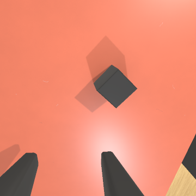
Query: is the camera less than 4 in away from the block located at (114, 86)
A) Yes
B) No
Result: B) No
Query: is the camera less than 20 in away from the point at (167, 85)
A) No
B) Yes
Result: B) Yes
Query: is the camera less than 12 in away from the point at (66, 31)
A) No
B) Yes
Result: B) Yes
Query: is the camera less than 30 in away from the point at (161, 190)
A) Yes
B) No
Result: A) Yes
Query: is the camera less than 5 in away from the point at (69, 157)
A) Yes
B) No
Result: B) No
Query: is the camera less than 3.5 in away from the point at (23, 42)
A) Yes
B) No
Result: B) No
